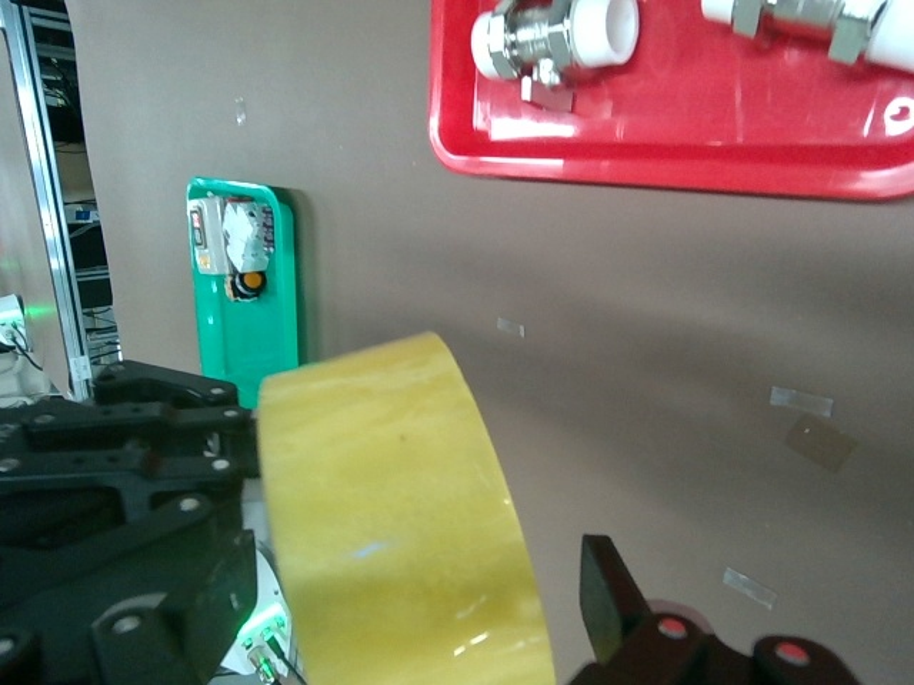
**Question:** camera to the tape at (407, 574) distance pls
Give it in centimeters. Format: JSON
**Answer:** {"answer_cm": 13.6}

